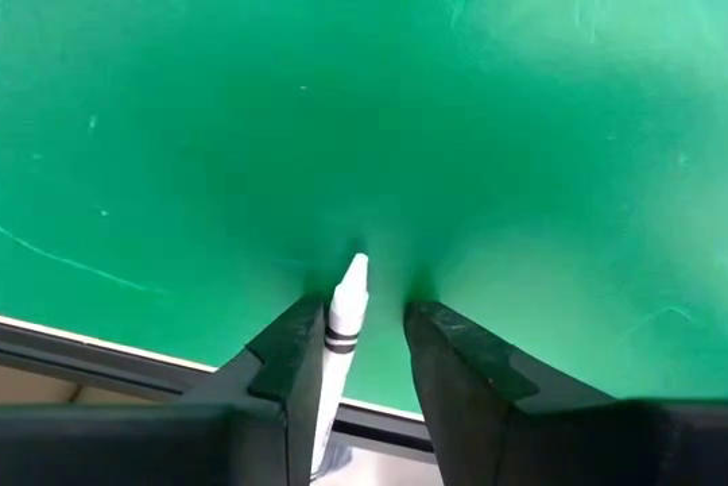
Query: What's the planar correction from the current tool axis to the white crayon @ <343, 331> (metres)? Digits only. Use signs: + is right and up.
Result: (-0.008, -0.003)
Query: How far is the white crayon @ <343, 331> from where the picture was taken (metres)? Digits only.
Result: 0.107
